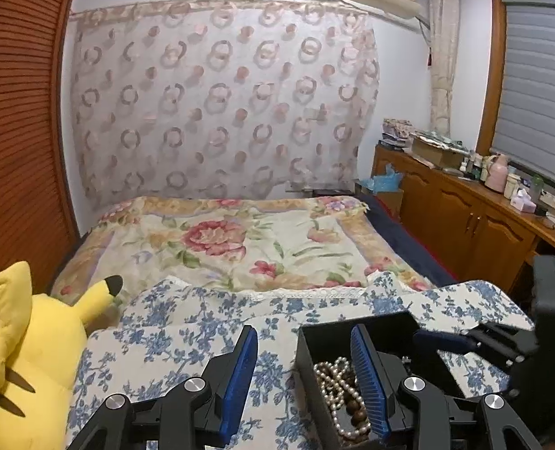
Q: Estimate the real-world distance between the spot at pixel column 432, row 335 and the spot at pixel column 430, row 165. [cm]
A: 172.9cm
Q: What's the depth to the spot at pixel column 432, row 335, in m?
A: 0.203m
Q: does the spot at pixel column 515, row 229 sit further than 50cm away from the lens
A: Yep
